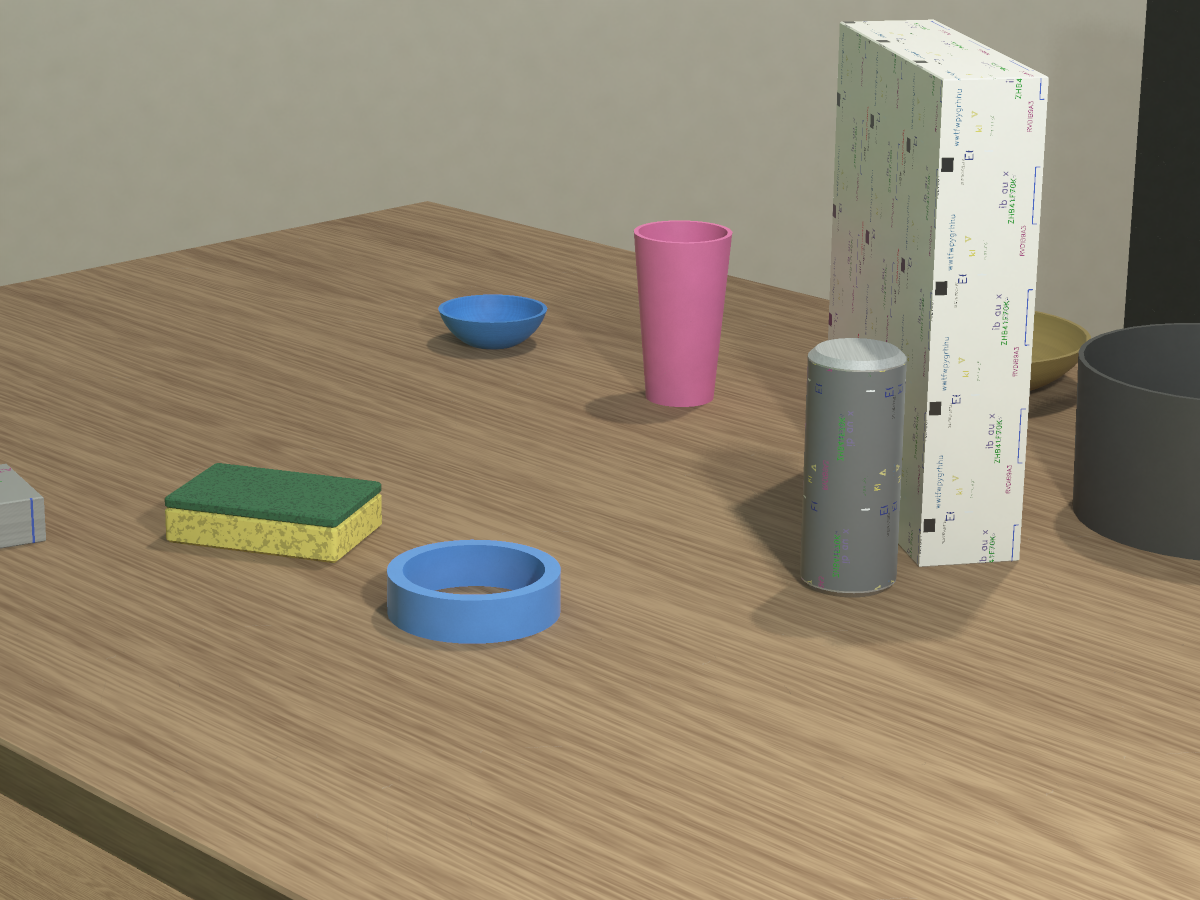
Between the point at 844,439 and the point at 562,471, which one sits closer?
the point at 844,439

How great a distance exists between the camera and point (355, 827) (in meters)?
1.216

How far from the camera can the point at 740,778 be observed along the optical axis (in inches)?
49.98

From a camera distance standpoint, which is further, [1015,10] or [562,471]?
[1015,10]

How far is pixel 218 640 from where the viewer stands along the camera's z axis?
1425 mm

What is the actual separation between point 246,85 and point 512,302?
8.252 ft

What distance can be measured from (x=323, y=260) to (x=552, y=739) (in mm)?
956

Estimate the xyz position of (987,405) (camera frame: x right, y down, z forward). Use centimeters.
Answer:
(21.4, -2.5, 151.7)

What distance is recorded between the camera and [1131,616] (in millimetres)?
1471

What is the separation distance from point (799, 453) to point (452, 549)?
0.320m

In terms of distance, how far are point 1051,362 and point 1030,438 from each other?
0.071 meters

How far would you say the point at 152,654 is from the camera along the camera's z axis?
4.611 ft

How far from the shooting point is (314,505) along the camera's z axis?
5.073 ft

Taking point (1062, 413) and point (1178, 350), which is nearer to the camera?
point (1178, 350)

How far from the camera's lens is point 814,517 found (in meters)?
1.486

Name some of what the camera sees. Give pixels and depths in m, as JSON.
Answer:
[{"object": "bowl", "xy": [492, 319], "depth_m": 1.995}, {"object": "sponge", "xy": [273, 512], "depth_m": 1.536}]

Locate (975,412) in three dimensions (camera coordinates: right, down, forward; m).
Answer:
(0.208, -0.021, 1.517)

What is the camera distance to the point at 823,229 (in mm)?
4724
